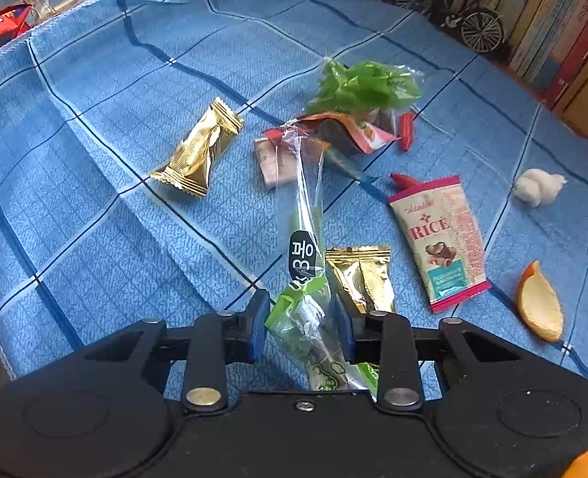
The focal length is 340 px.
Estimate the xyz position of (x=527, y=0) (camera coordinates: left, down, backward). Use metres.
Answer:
(-0.319, -0.320, -0.289)

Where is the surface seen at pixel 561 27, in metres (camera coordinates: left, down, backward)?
(-0.356, -0.275, -0.273)

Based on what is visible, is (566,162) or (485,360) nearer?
(485,360)

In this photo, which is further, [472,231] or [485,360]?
[472,231]

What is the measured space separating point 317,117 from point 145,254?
0.14 m

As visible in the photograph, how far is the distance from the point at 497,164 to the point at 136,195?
0.30 meters

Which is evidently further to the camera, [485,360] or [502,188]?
[502,188]

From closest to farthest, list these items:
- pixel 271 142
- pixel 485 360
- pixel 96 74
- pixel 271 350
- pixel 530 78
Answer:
pixel 485 360 < pixel 271 350 < pixel 271 142 < pixel 96 74 < pixel 530 78

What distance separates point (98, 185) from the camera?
20.9 centimetres

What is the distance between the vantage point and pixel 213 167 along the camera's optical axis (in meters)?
0.22

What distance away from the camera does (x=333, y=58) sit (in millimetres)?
298

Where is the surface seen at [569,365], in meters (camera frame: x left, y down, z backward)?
(-0.209, 0.102, -0.181)

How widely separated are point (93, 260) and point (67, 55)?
219 millimetres

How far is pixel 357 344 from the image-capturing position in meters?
0.10

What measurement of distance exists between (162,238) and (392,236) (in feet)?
0.48

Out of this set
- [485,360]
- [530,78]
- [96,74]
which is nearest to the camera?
[485,360]

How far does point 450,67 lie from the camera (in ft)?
1.06

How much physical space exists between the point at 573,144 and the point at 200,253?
1.425ft

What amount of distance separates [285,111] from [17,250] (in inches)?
9.11

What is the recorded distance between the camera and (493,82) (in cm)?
32.6

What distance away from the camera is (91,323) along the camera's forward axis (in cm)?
16.9

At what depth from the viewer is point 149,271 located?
0.19 meters

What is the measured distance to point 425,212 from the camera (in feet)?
0.70
